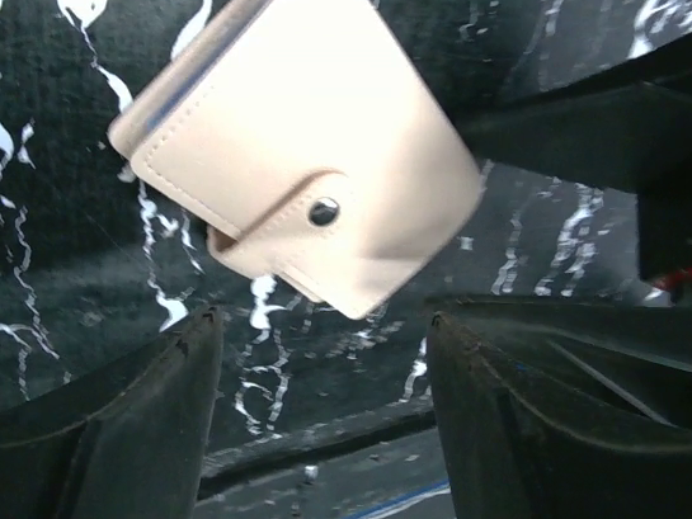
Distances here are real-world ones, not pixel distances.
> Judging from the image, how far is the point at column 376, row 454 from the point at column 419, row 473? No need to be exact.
56 millimeters
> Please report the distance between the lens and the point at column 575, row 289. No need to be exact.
324 millimeters
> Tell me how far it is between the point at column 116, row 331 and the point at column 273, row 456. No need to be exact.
121 millimeters
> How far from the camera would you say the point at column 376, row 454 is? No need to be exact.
316 millimeters
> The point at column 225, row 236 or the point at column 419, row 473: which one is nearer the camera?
The point at column 225, row 236
